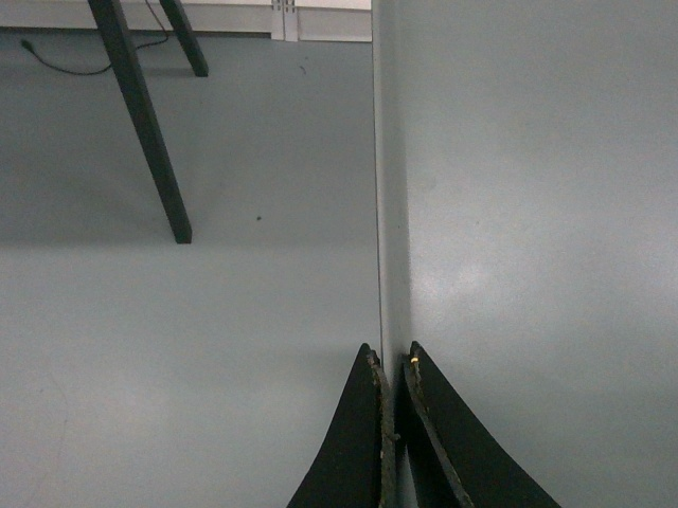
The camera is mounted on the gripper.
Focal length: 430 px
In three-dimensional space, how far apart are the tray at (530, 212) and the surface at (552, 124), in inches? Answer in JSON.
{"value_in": 1.2}
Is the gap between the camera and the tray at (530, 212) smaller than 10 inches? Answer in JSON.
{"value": true}
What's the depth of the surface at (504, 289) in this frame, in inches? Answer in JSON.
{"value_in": 4.3}
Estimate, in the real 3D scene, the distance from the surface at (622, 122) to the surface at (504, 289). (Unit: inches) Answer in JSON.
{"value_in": 2.5}
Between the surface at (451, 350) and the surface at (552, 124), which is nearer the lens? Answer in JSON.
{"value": "surface at (451, 350)"}
